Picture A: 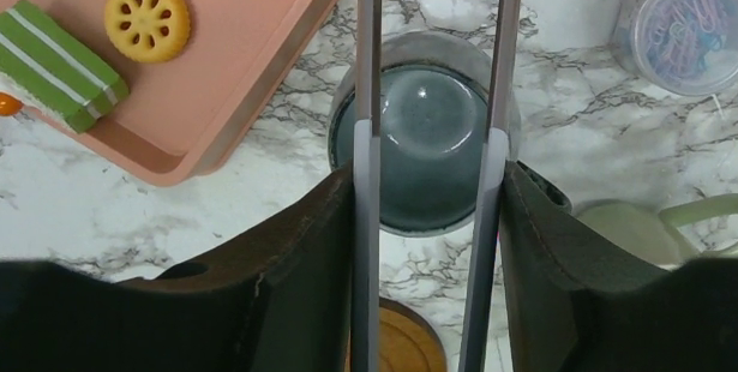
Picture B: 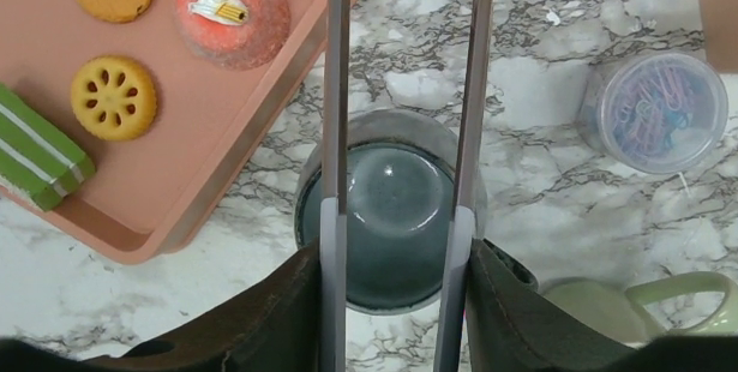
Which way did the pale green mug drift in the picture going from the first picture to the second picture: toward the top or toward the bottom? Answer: Toward the bottom
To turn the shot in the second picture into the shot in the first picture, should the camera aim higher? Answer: No
